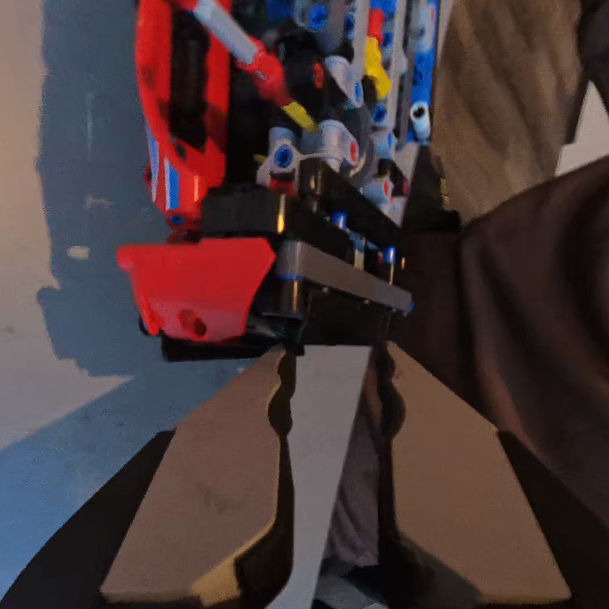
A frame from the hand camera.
Question: Which is nearer to us in this shot, point [571, 239] or point [436, 606]?
Answer: point [436, 606]

Question: How far into the scene is point [283, 264], counting from the camera? Measure in mm. Digits only.
Answer: 107

Question: How far does the camera sit from point [164, 470]? Measure in mm. Digits only.
Answer: 82

Question: What's the range from the camera to point [173, 395]? Measure in mm. Digits only.
Answer: 184

Question: Compared with point [118, 503], is point [519, 163] closer to the camera? (yes/no)
Answer: No.

